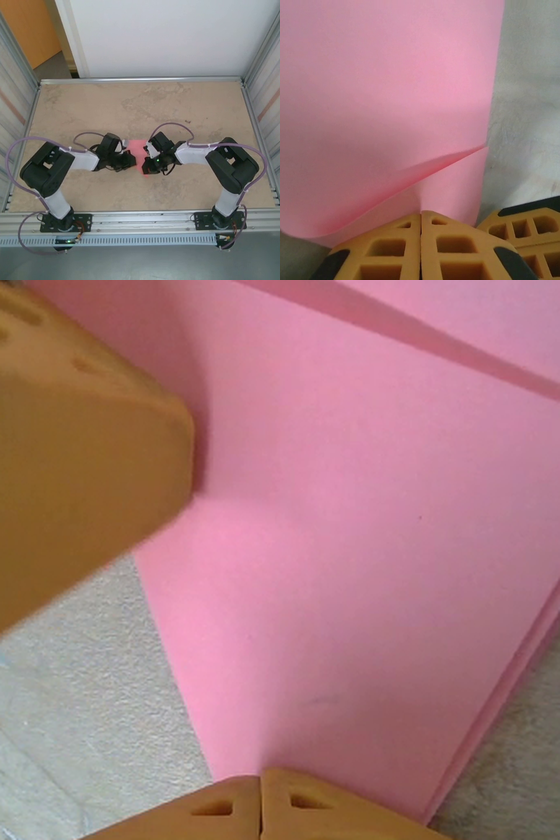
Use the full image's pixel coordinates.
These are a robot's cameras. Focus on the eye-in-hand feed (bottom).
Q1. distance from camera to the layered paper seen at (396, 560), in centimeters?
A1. Around 7.2 centimeters.

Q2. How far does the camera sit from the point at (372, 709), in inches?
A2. Roughly 3.1 inches.

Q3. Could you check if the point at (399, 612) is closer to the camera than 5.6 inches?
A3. Yes.

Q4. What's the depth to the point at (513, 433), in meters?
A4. It's roughly 0.062 meters from the lens.

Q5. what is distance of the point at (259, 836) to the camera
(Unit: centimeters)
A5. Around 7.2 centimeters.

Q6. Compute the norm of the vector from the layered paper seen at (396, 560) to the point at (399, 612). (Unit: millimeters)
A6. Around 6 millimeters.

